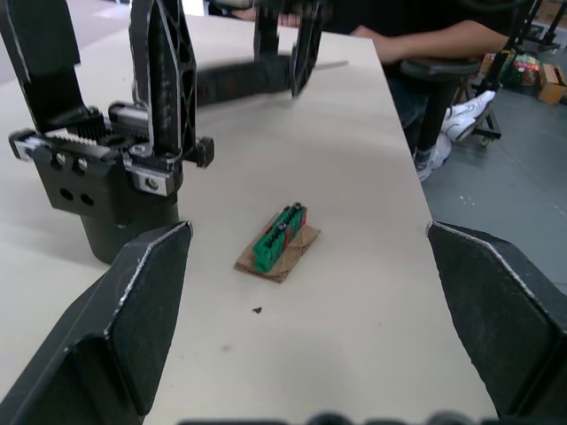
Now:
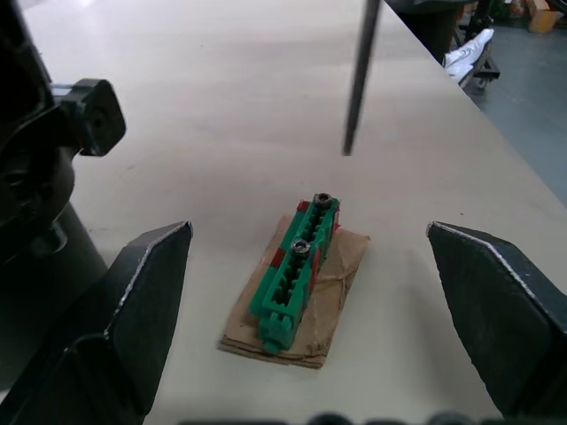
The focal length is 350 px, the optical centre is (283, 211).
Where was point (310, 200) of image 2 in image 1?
[291, 205]
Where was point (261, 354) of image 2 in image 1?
[254, 273]
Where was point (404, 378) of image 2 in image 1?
[319, 292]
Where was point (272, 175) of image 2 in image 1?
[274, 190]
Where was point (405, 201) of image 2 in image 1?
[347, 216]
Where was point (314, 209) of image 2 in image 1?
[292, 210]
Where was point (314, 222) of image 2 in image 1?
[290, 216]
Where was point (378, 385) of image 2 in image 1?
[306, 293]
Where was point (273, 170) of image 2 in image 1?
[275, 187]
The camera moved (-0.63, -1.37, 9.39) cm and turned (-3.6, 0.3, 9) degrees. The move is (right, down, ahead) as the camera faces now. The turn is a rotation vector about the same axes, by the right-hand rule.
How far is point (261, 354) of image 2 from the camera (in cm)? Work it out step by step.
Match in image 1: (254, 273)
Lens distortion: small
Corrected for the turn = (254, 273) rotated by (3.6, -0.3, -9) degrees = (261, 255)
Parallax in y = 255 − 354 = -99 px
Pixels from centre = 255 − 211 = 44 px
Depth = (focal length × move down − pixels from centre × move ahead) ÷ parallax = (350 × (-1.37) − 44 × 9.39) ÷ (-99) = (-479.5 − 413.16) ÷ (-99) = -892.66 ÷ (-99) = 9.0 cm
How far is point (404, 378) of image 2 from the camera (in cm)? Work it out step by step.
Match in image 1: (319, 292)
Lens distortion: small
Corrected for the turn = (319, 292) rotated by (3.6, -0.3, -9) degrees = (327, 263)
Parallax in y = 263 − 378 = -115 px
Pixels from centre = 263 − 211 = 52 px
Depth = (focal length × move down − pixels from centre × move ahead) ÷ parallax = (350 × (-1.37) − 52 × 9.39) ÷ (-115) = (-479.5 − 488.28) ÷ (-115) = -967.78 ÷ (-115) = 8.4 cm
